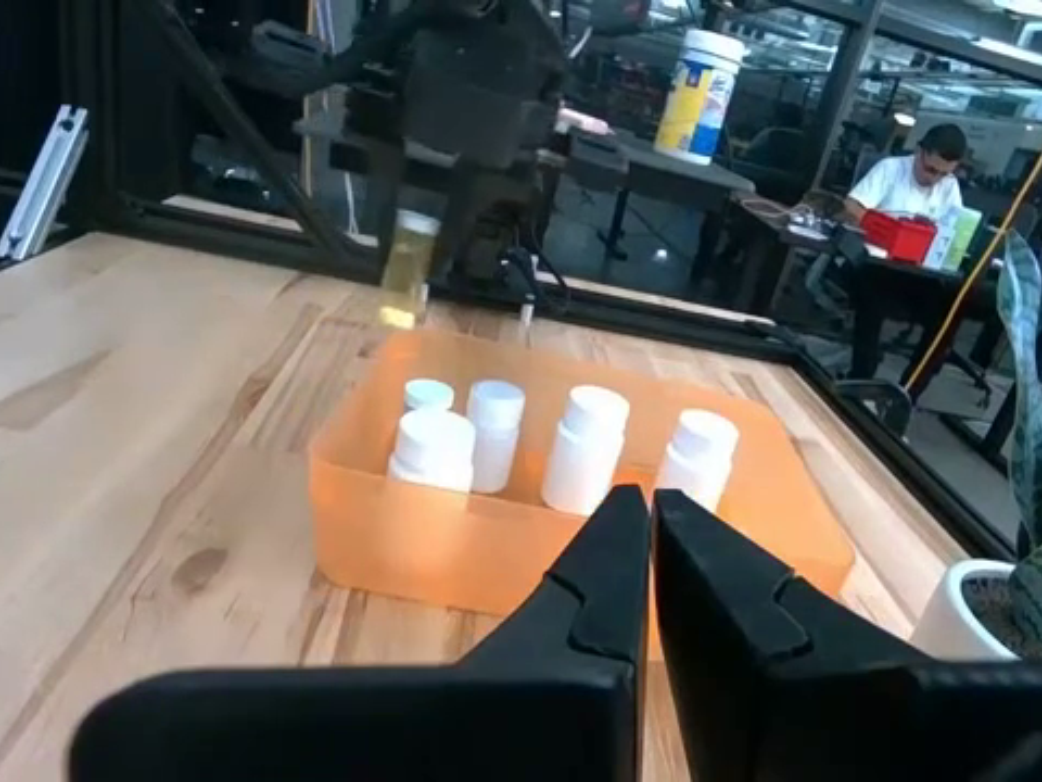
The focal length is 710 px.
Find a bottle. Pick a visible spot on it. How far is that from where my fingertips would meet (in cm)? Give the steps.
Where the fingertips would meet: at (657, 513), depth ≈ 10.9 cm
Bottle: at (589, 437), depth ≈ 40.0 cm
Ahead = object depth − fingertip depth = 40.0 − 10.9 = 29.1 cm
Right of the fingertips ≈ -1.1 cm
Down from the fingertips ≈ 0.7 cm
Straight-line distance = √(ahead² + right² + down²) = √(29.1² + (-1.1)² + 0.7²) = 29.1 cm
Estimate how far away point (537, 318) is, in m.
0.75
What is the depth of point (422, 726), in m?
0.03
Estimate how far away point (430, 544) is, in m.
0.30
